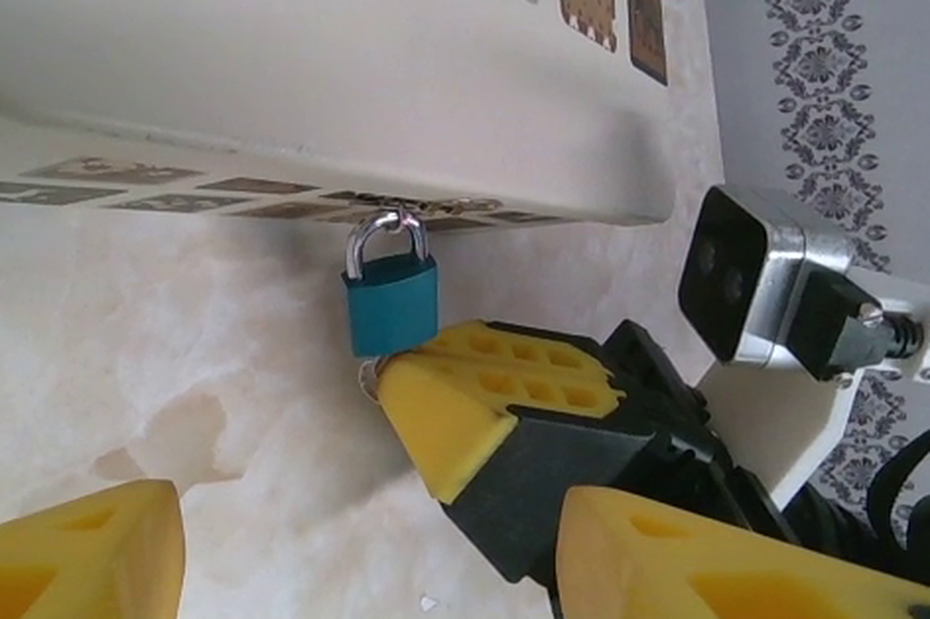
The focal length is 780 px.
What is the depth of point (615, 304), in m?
0.43
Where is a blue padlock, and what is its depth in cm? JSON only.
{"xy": [393, 292], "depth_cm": 19.6}
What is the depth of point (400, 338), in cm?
20.2
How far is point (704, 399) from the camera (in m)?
0.24
